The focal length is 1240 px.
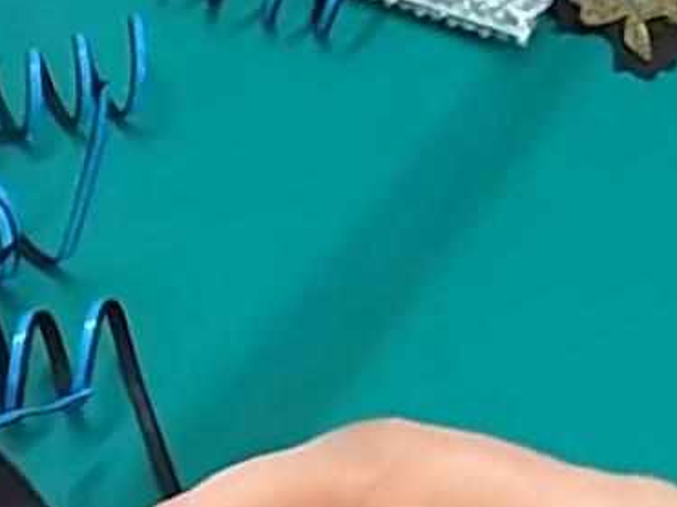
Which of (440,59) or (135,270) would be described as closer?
(135,270)

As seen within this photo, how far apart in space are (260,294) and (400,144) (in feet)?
0.47

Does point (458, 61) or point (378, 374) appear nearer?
point (378, 374)

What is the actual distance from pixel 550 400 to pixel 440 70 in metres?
0.23

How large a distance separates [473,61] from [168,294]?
10.50 inches

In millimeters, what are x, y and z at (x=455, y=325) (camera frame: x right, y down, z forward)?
(73, 45, 789)

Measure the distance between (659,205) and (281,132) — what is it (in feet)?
0.81

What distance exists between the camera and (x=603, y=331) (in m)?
0.79

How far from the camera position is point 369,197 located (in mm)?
809

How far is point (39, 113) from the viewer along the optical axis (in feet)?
2.58

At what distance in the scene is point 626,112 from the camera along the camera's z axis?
832 millimetres

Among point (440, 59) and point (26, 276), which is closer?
point (26, 276)

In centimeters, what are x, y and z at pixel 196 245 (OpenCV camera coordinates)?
(-8.9, -0.5, 77.2)

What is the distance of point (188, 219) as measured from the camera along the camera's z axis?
77.8 centimetres

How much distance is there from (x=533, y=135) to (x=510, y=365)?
0.16m

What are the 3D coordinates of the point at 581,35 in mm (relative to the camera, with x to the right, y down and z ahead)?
(165, -149, 860)

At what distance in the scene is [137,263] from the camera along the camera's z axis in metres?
0.75

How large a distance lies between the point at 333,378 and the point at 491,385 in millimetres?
101

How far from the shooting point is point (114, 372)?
668 millimetres

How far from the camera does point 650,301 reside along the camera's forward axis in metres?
0.79

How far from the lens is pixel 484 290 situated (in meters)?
0.80
